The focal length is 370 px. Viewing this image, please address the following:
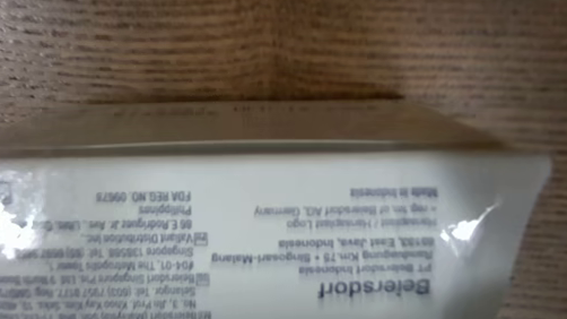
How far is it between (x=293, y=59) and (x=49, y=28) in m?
0.05

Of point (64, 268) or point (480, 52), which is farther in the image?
point (480, 52)

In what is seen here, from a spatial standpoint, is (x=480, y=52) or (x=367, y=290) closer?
(x=367, y=290)

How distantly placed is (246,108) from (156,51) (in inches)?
0.93

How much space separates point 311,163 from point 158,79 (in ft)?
0.15

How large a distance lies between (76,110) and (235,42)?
0.04 m

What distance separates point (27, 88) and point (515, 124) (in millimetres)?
110

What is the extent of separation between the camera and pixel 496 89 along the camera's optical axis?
0.08m

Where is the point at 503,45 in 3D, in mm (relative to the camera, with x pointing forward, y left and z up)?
(81, -46, 24)

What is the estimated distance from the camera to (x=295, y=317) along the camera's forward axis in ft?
0.17

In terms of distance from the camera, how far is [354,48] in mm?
79

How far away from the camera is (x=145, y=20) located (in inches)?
2.89

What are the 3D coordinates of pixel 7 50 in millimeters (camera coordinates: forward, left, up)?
(73, 59, 23)

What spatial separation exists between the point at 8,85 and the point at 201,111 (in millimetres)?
45

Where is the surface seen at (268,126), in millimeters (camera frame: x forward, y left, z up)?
(58, 3, 5)

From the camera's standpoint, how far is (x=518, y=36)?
8.1cm

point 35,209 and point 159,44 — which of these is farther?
point 159,44

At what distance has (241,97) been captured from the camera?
8.0 centimetres

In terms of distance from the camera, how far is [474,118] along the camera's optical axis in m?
0.09

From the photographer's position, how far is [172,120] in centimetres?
6.3

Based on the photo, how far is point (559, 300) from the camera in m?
0.11
